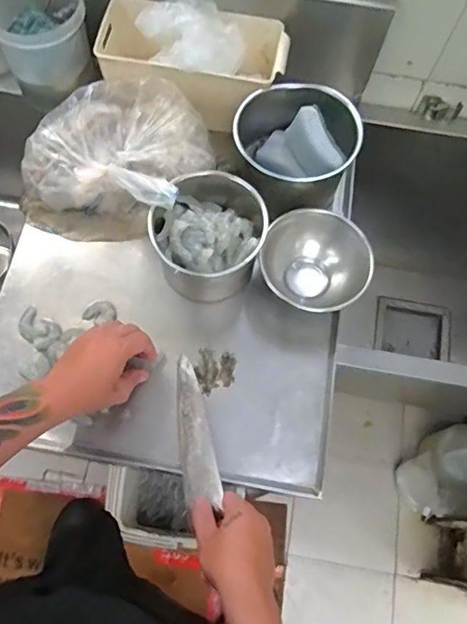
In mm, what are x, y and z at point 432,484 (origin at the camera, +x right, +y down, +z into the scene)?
(528, 461, 1336)

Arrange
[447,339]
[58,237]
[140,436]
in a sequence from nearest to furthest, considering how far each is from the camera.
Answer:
1. [140,436]
2. [58,237]
3. [447,339]

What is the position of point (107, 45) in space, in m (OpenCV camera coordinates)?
(-0.199, -0.420, 0.808)

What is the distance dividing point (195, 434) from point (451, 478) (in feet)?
3.19

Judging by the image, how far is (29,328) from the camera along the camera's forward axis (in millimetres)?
706

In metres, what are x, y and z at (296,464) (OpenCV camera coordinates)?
(0.082, 0.199, 0.650)

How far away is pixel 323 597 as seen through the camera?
4.432ft

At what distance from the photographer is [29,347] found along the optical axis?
0.71m

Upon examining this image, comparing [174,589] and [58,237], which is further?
[174,589]

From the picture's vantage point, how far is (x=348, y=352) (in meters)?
0.93

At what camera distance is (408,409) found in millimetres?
1445

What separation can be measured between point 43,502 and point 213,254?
1049 millimetres

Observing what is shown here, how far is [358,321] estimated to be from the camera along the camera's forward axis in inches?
51.02

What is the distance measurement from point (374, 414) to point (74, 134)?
3.741 ft

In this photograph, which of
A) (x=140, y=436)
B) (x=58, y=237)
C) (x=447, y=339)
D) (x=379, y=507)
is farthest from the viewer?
(x=379, y=507)

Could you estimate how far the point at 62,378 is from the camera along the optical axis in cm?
57.3

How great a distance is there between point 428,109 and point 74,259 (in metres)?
0.66

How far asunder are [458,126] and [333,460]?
101.0cm

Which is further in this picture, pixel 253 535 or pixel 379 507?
pixel 379 507

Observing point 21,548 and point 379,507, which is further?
point 379,507

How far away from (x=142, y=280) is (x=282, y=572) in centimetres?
100.5

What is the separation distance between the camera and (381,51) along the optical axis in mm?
823

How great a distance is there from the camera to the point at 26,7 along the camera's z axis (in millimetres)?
787
